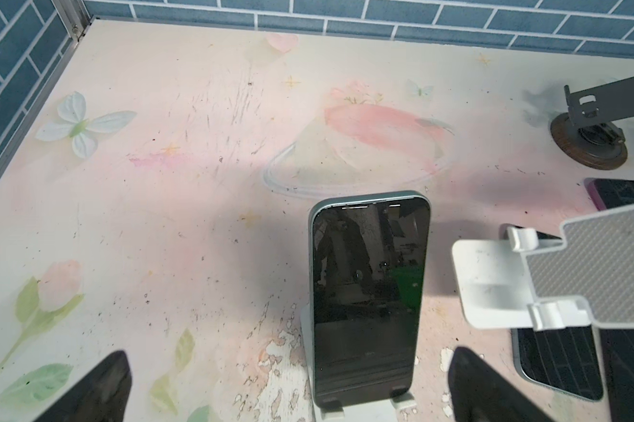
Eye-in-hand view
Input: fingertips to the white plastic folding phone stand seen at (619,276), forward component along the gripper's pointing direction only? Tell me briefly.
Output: 88 millimetres along the approach axis.
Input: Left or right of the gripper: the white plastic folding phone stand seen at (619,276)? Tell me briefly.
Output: Right.
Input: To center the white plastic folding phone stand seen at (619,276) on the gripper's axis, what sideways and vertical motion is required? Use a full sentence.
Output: Move the gripper 208 millimetres to the right and 52 millimetres down.
